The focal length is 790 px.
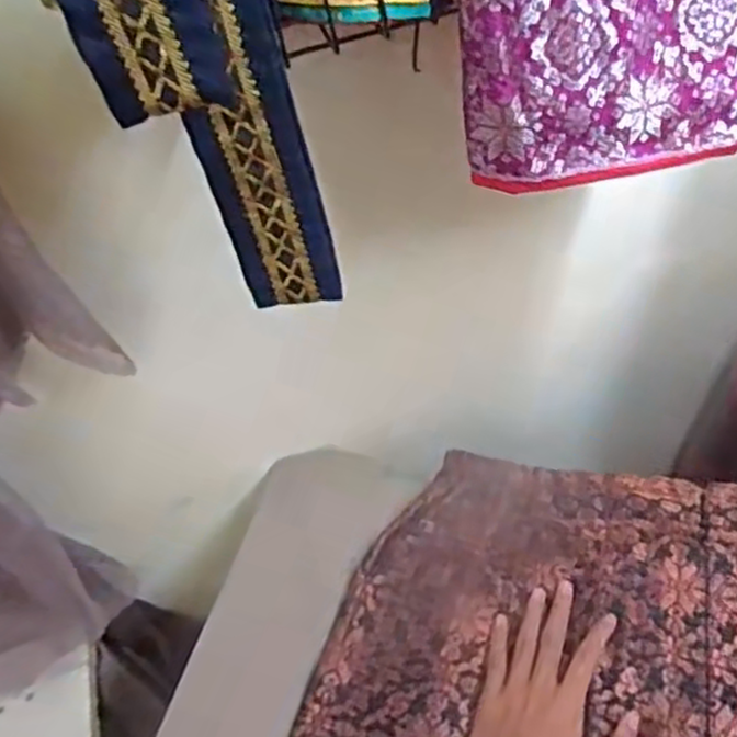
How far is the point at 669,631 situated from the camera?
60.8 centimetres

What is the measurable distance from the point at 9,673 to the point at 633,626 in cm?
56.9

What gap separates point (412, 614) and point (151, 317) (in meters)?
0.31

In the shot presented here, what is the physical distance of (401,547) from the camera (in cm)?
70.6

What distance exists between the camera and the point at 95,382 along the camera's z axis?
2.205 feet

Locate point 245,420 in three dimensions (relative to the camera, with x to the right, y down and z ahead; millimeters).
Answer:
(-103, 42, 754)

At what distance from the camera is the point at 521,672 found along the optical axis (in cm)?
60.7

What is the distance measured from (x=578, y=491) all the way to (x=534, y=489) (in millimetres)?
39

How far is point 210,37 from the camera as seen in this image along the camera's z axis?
0.34 meters

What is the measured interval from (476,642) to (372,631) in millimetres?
83

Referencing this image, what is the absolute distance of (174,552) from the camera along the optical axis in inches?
32.28

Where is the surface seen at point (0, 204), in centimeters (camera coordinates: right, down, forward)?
(-20.8, -9.9, 49.4)

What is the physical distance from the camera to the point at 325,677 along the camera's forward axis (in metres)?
0.65

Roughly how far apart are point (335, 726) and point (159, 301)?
33.6 centimetres

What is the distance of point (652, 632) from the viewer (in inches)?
24.09

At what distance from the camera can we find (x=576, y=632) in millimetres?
628

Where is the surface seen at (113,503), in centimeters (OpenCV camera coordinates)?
(-21.5, 11.3, 77.0)

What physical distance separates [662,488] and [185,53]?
530 millimetres
